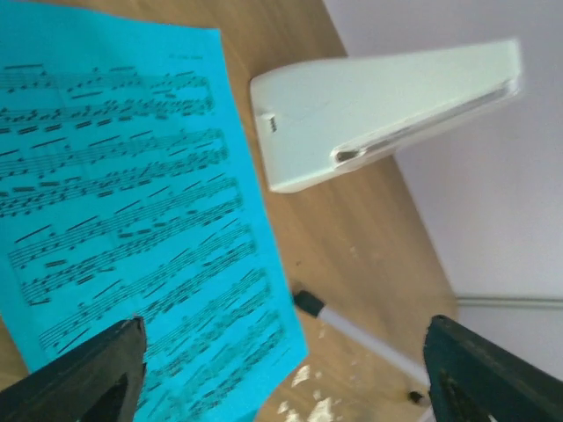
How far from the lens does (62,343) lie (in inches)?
6.47

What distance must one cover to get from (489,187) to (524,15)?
0.312 meters

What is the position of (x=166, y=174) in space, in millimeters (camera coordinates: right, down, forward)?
(-74, -26, 226)

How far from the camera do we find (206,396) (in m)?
0.230

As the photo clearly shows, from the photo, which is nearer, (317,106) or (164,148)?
(164,148)

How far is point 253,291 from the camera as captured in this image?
0.281m

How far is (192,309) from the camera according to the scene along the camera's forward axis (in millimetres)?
230

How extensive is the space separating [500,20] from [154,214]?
0.493 m

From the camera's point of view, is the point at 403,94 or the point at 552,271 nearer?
the point at 403,94

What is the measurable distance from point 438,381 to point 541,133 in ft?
2.000

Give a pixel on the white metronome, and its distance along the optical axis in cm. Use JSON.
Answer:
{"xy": [378, 111], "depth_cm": 25.7}

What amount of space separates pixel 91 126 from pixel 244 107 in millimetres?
140

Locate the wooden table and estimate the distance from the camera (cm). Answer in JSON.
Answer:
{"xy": [369, 237], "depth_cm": 49.2}

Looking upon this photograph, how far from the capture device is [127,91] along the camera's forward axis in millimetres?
210

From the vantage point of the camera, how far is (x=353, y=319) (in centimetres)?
42.1

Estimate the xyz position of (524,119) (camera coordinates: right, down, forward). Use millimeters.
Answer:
(379, -148, 529)

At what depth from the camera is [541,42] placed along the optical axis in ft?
1.459

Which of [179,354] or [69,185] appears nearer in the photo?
[69,185]

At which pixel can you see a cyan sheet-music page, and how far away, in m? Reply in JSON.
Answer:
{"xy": [124, 220], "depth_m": 0.199}

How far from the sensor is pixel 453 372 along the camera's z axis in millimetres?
80
